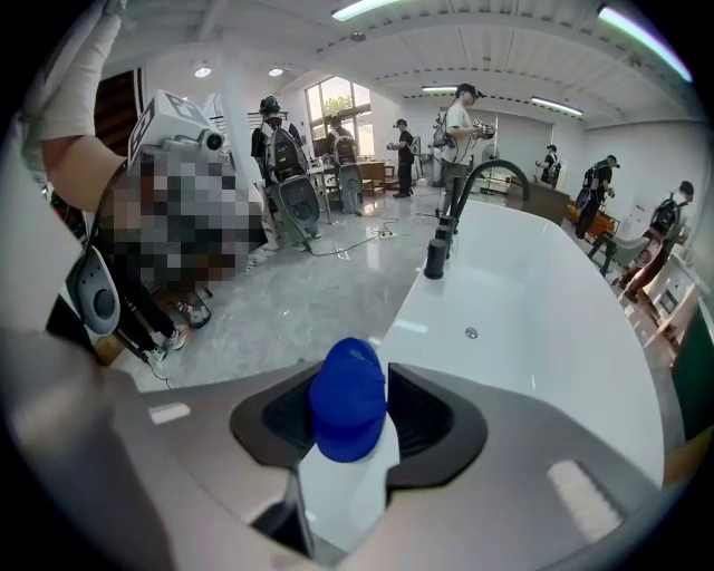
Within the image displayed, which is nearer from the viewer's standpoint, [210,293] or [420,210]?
[210,293]

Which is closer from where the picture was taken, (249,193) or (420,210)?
(249,193)

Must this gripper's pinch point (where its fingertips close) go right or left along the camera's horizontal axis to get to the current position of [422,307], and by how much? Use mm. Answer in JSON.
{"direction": "right", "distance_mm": 129}

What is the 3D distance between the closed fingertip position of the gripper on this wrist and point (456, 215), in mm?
598

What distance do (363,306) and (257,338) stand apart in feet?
2.42

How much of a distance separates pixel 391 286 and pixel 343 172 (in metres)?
2.07

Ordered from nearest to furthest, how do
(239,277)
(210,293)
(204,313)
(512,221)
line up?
(512,221)
(204,313)
(210,293)
(239,277)

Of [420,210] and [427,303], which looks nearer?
[427,303]

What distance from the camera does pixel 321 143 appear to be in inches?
133.41

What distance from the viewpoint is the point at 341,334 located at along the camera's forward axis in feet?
3.16

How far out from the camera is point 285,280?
1415 mm

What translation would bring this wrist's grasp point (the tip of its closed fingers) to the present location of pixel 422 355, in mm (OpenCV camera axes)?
(106, 64, 143)

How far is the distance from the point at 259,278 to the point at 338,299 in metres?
0.89

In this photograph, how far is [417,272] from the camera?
1348 mm

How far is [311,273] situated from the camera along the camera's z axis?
1.46m

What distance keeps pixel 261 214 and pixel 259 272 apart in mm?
618

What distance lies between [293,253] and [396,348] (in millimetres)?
1781

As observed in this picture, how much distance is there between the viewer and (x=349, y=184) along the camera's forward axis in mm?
2433

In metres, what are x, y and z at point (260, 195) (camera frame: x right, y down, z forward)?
(-1.046, -0.910, 1.499)

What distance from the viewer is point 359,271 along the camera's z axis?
1.43m

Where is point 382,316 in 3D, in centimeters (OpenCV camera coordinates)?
(13.7, 21.2, 103.9)

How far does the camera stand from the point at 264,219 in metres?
1.61

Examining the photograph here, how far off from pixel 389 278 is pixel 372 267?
0.713 feet

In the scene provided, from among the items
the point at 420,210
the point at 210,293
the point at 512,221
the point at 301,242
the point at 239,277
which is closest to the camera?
the point at 512,221

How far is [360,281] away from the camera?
1.32 meters

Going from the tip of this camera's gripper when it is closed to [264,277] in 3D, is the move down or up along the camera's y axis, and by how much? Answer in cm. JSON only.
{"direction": "up", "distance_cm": 10.4}

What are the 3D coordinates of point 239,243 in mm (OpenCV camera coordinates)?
(-1227, -393, 1471)
